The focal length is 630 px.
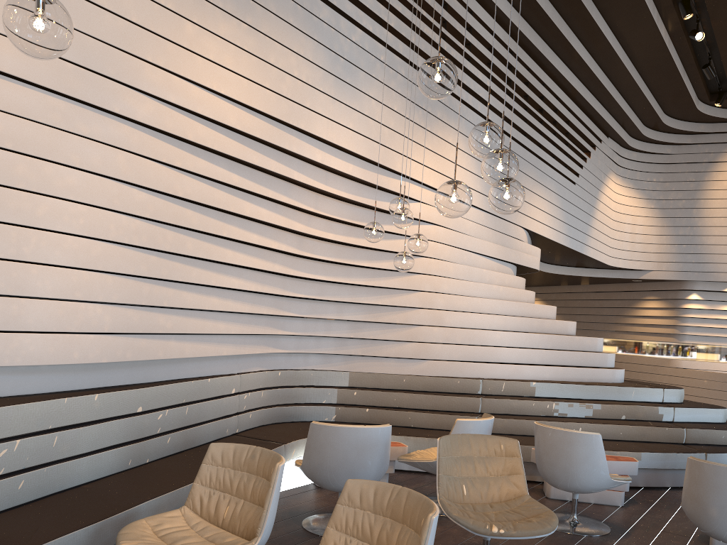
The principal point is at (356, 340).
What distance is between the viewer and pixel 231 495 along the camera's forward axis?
3.15 meters

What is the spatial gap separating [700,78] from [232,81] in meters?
9.64

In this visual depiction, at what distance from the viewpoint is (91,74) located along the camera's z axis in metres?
3.42

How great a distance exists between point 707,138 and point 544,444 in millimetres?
10555

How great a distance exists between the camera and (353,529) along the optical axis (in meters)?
2.61

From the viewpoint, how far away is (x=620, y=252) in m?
12.6

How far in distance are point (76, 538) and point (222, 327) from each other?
89.2 inches

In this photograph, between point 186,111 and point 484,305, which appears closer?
point 186,111

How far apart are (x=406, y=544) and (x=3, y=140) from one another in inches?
106

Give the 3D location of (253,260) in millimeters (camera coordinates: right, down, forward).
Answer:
(-820, -632, 4979)

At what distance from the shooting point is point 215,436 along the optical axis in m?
5.12

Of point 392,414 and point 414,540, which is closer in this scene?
point 414,540

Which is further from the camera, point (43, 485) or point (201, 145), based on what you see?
point (201, 145)

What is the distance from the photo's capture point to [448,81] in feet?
8.37

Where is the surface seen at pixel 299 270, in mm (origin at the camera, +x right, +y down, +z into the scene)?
(-513, -632, 5633)

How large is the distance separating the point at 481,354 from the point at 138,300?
406cm

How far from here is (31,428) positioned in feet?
10.5

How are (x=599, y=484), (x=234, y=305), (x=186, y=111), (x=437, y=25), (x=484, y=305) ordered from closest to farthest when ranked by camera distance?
(x=186, y=111) < (x=599, y=484) < (x=234, y=305) < (x=437, y=25) < (x=484, y=305)

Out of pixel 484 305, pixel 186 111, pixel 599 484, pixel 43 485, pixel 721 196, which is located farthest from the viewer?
pixel 721 196

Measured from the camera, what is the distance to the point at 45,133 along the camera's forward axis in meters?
3.24

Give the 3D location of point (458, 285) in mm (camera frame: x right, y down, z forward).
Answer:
(1132, -605, 6941)

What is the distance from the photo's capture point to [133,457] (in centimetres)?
405

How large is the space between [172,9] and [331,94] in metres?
1.58
